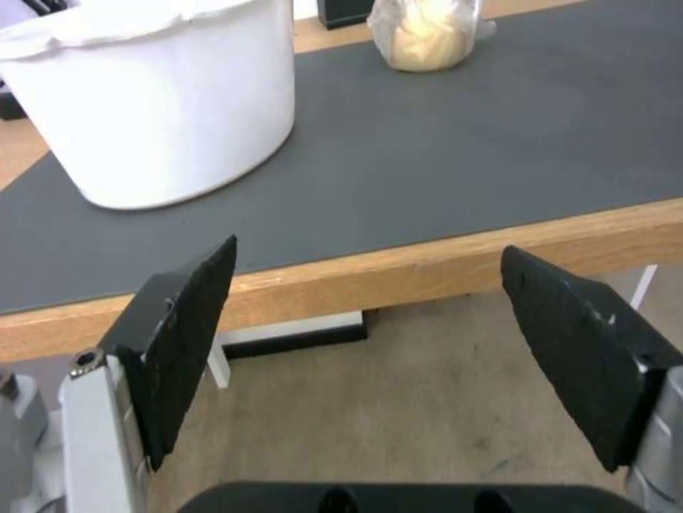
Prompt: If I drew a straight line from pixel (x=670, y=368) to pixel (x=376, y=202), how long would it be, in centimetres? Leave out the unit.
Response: 17.4

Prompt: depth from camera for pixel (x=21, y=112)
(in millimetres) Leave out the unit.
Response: 486

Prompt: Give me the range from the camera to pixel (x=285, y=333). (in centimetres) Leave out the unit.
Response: 118.8

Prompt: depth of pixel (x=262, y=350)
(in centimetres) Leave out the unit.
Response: 119.4

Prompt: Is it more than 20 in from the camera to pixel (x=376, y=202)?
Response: No

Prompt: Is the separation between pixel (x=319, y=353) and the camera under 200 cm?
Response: Yes

